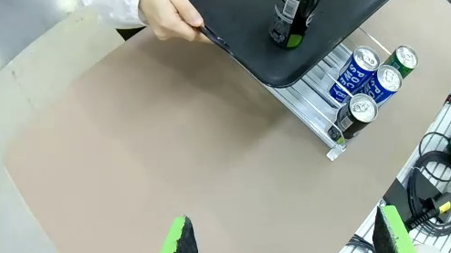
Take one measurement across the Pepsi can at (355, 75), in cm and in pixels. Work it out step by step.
True size ~ 4.6 cm
Edge pixels: (344, 66), (363, 83)
Apparent size = sqrt((363 - 344)**2 + (83 - 66)**2) = 25 px
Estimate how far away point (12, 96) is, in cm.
141.9
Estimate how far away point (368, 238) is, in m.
0.723
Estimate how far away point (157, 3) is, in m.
0.433
